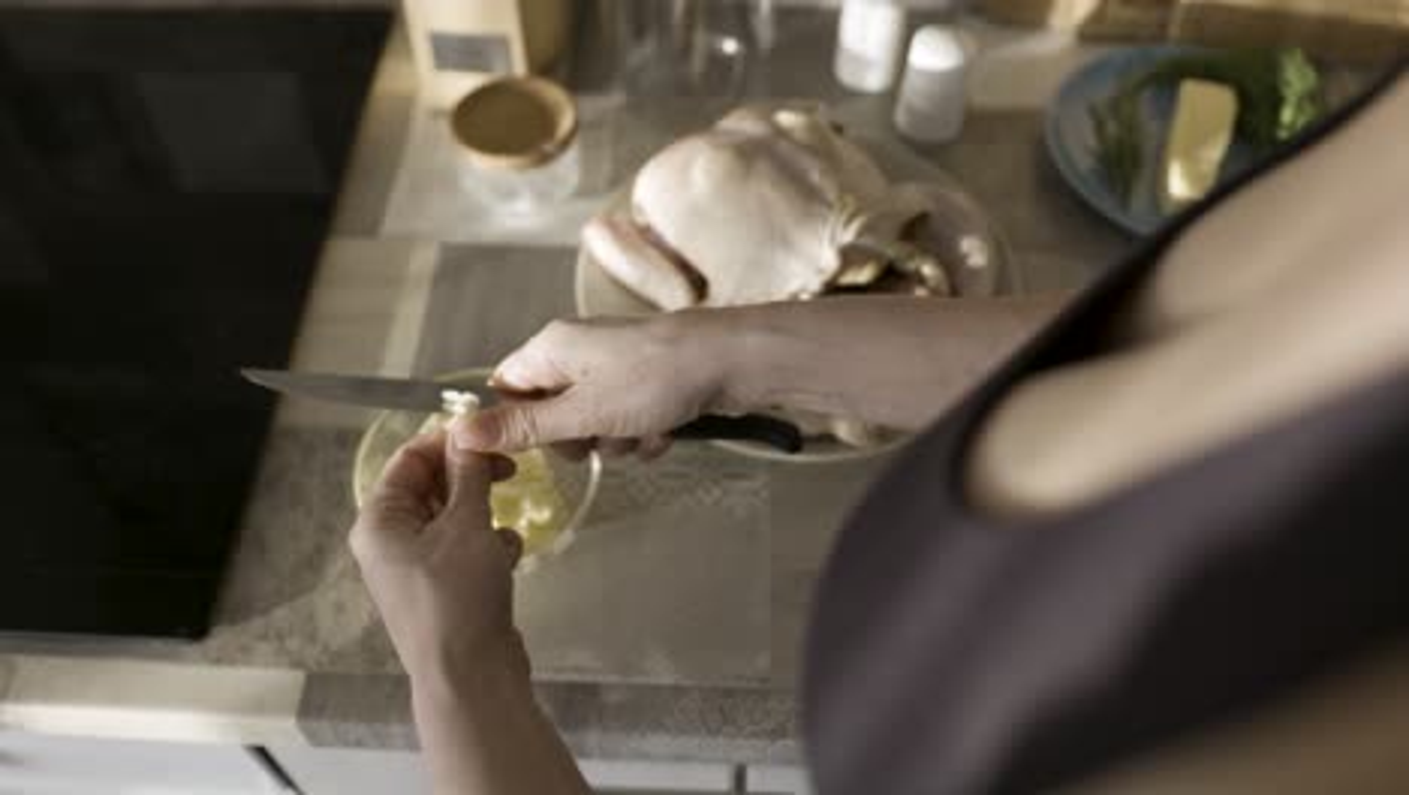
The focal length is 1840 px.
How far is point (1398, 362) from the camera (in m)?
0.586
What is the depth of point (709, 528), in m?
1.041
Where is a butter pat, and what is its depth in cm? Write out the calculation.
Position in the image: (1196, 143)
Edge pixels: (1175, 209), (1214, 82)
Apparent size = √((1214 − 1175)² + (209 − 82)²) = 133 px
Physical size ≈ 8.2 cm
Depth = focal length × physical size / apparent size = 1840 × 8.2 / 133 = 113.4 cm
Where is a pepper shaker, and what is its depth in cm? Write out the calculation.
Position in the image: (934, 85)
Edge pixels: (925, 143), (943, 25)
Apparent size = √((943 − 925)² + (143 − 25)²) = 119 px
Physical size ≈ 7.5 cm
Depth = focal length × physical size / apparent size = 1840 × 7.5 / 119 = 116.0 cm
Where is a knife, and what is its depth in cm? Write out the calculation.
Position in the image: (483, 399)
Edge pixels: (242, 374), (802, 441)
Apparent size = √((802 − 242)² + (441 − 374)²) = 564 px
Physical size ≈ 31.2 cm
Depth = focal length × physical size / apparent size = 1840 × 31.2 / 564 = 101.8 cm
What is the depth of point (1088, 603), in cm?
61.4
